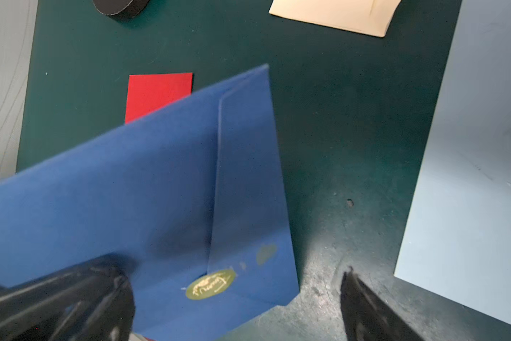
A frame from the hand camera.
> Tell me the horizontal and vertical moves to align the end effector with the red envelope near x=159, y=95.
Left by 0.089 m, up by 0.017 m.
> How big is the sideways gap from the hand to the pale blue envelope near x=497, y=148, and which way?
Right by 0.182 m.
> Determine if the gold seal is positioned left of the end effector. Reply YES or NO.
YES.
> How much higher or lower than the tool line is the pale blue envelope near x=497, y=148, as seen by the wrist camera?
Up by 0.017 m.
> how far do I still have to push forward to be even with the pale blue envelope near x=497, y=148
~0.089 m.
